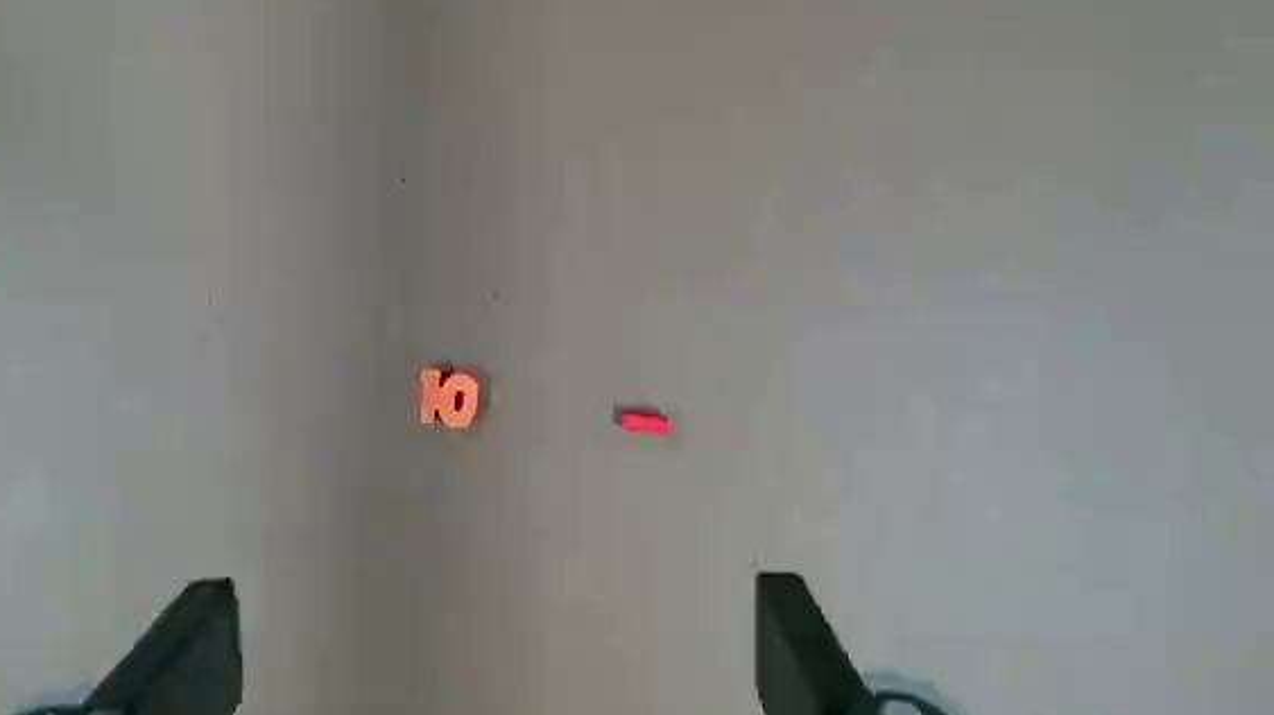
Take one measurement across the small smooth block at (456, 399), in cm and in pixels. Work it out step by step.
Real size ≈ 3.9 cm
Edge pixels: (422, 398), (479, 401)
Apparent size = √((479 − 422)² + (401 − 398)²) = 57 px
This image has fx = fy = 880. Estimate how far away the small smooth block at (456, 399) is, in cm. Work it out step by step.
Distance from the camera = focal length × real size / apparent size = 880 × 3.9 / 57 = 60.2 cm
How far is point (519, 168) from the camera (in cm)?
59.4
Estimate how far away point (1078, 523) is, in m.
0.610
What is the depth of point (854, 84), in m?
0.592
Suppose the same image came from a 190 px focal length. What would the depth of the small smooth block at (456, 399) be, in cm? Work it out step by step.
Distance from the camera = focal length × real size / apparent size = 190 × 3.9 / 57 = 13.0 cm
